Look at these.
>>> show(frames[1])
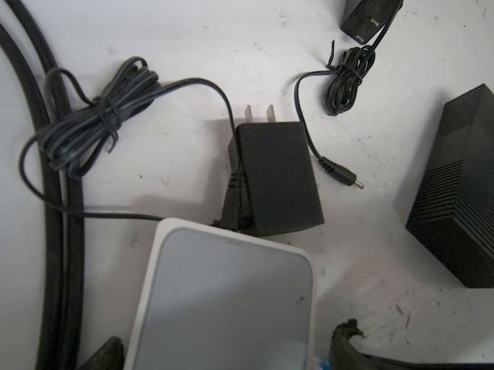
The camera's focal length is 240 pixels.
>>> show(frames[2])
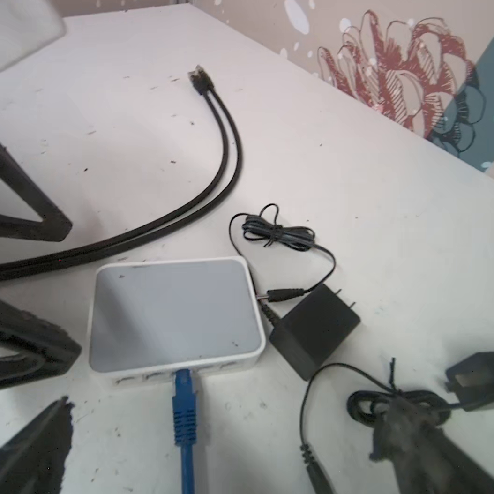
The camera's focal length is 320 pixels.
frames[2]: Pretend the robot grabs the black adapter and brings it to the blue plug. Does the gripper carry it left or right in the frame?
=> left
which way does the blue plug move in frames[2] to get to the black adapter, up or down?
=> up
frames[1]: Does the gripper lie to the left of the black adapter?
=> yes
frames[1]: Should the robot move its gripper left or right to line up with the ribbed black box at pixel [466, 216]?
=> right
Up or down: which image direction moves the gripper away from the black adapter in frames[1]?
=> down
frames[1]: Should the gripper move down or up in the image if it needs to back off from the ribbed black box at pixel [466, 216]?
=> down
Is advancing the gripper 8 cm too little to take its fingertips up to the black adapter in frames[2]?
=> yes
